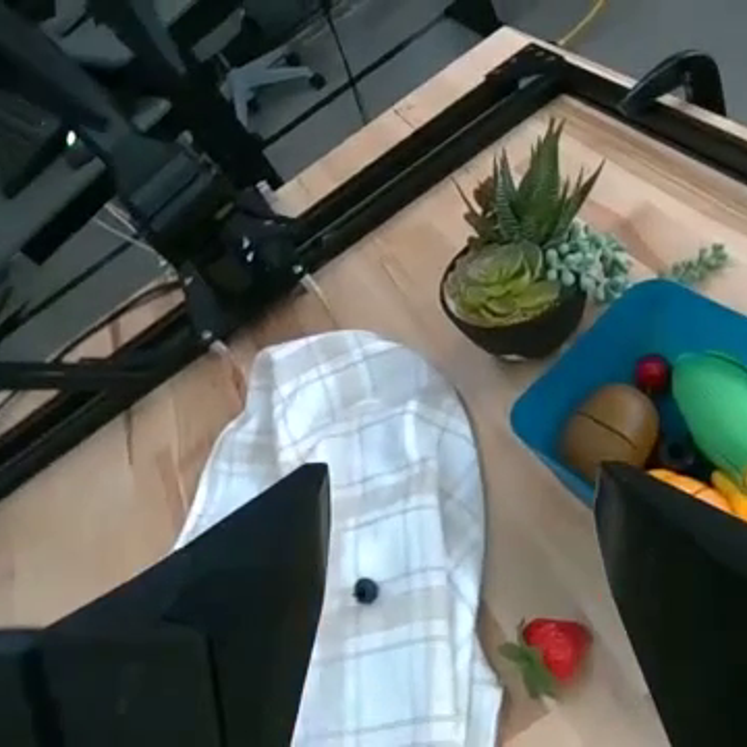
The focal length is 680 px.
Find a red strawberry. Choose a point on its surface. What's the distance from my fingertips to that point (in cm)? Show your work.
Where the fingertips would meet: at (473, 490), depth ≈ 10.9 cm
Red strawberry: at (548, 652), depth ≈ 33.4 cm
Ahead = object depth - fingertip depth = 33.4 - 10.9 = 22.5 cm
Right of the fingertips ≈ 5.9 cm
Down from the fingertips ≈ 11.9 cm
Distance = √(ahead² + right² + down²) = √(22.5² + 5.9² + 11.9²) = 26.1 cm
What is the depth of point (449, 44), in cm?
270.0
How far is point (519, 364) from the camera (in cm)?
48.6
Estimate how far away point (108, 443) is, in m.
0.651
